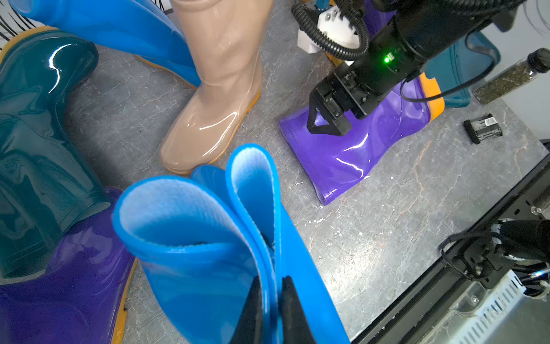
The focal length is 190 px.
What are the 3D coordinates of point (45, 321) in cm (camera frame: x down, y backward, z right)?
(13.6, -18.9, -22.5)

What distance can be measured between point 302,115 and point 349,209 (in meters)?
0.184

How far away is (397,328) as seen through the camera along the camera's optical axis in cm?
31.9

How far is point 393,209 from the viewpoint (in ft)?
1.212

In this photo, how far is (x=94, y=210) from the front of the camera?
272mm

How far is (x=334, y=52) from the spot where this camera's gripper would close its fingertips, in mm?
197

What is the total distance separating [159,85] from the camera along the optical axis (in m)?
0.386

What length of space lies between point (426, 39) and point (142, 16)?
0.906 feet

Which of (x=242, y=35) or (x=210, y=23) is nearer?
(x=210, y=23)

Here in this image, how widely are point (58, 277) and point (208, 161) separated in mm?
222

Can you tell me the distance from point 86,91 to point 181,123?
222mm

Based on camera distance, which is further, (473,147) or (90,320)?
(473,147)

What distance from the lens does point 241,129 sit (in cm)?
38.0

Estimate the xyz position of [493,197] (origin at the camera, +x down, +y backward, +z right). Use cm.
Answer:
(4.5, -39.5, 45.4)

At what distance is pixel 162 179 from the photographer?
0.088 m

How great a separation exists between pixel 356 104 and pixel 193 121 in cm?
24.9

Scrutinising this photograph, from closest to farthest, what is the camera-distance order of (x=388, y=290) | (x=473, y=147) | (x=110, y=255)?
(x=110, y=255) → (x=388, y=290) → (x=473, y=147)

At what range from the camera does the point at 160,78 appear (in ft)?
1.280

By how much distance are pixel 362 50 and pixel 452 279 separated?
0.404 metres

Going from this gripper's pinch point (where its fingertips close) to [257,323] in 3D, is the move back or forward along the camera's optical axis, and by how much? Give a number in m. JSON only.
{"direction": "back", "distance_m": 0.031}

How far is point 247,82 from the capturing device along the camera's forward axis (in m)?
0.296

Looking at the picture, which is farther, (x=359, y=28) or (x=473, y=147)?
(x=473, y=147)

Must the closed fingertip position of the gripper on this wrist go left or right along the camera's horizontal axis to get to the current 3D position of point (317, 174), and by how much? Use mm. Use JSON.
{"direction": "right", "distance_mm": 77}

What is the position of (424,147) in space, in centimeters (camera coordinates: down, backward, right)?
(-5.4, -40.9, 32.3)

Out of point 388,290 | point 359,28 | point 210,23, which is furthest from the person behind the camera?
point 388,290

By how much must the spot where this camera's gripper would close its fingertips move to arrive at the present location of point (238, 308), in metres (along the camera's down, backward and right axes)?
(0.019, -0.011, -0.019)

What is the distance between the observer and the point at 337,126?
0.246 meters
